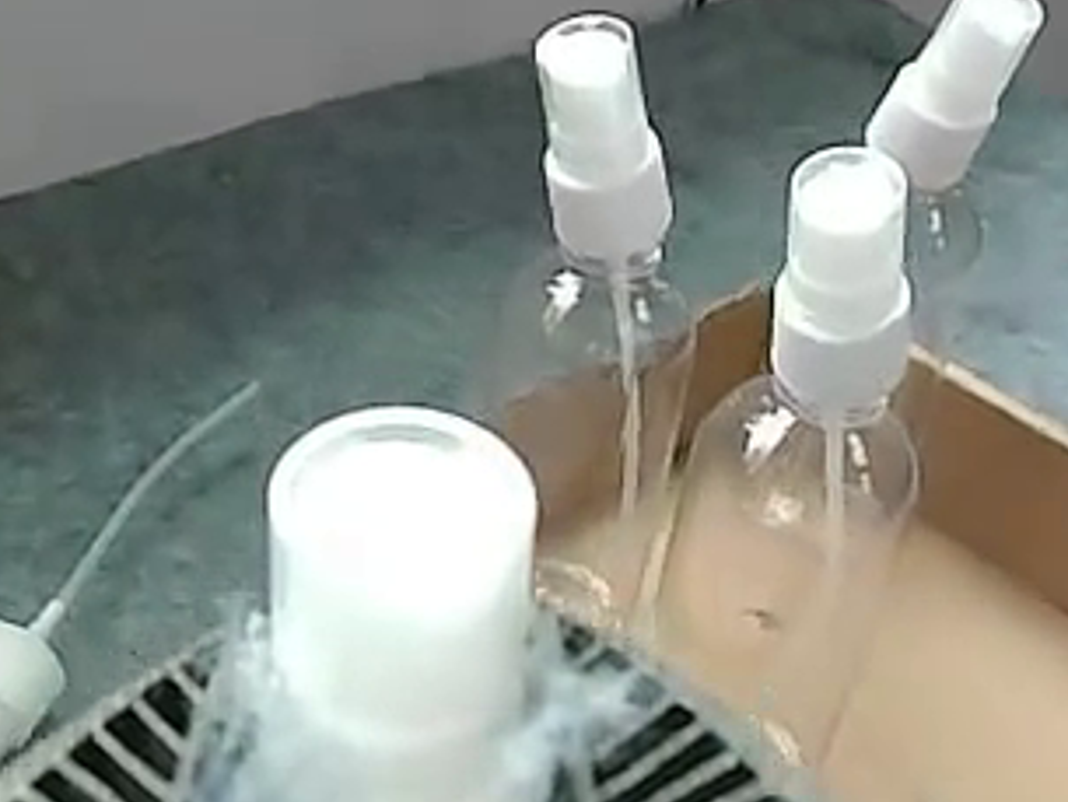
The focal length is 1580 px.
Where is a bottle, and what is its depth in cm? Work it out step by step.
Pixel: (800, 492)
Opposite edges: (710, 414), (916, 483)
Apparent size = sqrt((916 - 710)^2 + (483 - 414)^2) = 217 px
True size ≈ 4.4 cm
Depth = focal length * true size / apparent size = 1580 * 4.4 / 217 = 32.0 cm
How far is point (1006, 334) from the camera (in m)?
0.559
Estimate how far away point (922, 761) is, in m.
0.399
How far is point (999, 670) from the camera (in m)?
0.424
